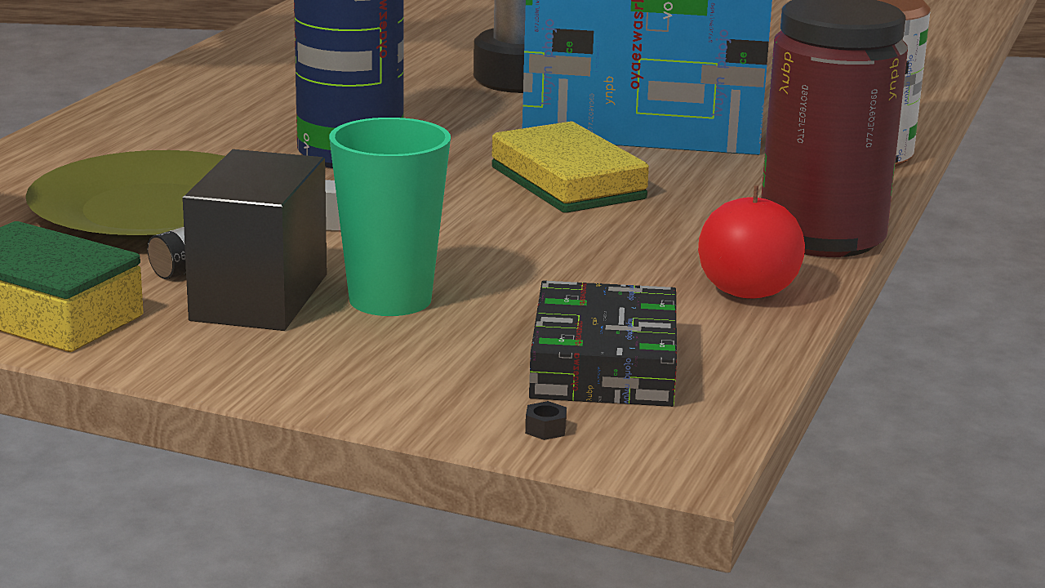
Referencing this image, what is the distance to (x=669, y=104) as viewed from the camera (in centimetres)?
129.6

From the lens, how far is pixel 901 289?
9.888 feet

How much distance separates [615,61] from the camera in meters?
1.29

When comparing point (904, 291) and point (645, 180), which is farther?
point (904, 291)

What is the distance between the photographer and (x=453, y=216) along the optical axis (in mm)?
1177

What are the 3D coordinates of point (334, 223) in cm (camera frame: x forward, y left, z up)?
(114.5, 11.5, 4.3)

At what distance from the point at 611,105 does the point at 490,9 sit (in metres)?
0.38

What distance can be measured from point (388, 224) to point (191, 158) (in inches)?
10.48

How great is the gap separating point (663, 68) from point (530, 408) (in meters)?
0.44

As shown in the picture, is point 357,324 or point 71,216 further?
point 71,216

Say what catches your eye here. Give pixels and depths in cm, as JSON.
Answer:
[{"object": "sponge", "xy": [570, 167], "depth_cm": 119.6}]

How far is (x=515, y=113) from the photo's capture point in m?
1.38

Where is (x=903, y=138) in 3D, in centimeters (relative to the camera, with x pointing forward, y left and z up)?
(127.6, -25.9, 10.6)

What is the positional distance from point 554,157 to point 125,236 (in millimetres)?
279

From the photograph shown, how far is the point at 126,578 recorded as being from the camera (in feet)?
7.10

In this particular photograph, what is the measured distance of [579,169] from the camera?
119.2cm

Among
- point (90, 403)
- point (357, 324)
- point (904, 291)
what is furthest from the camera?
point (904, 291)

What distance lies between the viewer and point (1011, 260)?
3.14m
